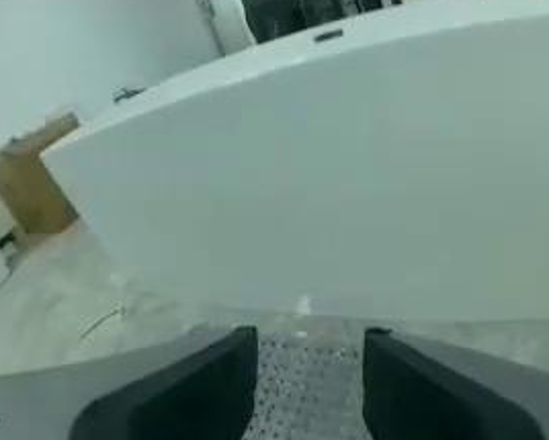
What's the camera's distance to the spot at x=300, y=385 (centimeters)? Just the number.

61.3

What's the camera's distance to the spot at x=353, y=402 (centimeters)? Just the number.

54.3

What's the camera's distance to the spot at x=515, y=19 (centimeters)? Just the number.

25.0

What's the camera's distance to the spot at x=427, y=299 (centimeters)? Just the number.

58.9

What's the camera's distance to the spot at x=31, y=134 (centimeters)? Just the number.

216.5

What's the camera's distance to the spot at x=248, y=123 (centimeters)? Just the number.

49.0

